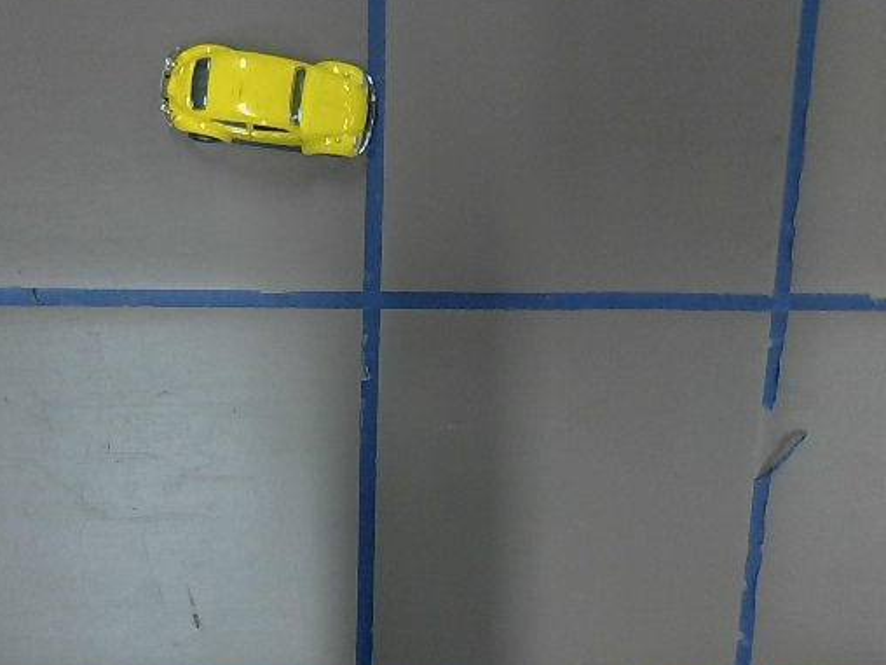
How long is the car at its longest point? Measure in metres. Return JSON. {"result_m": 0.114}
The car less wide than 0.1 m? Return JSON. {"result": true}
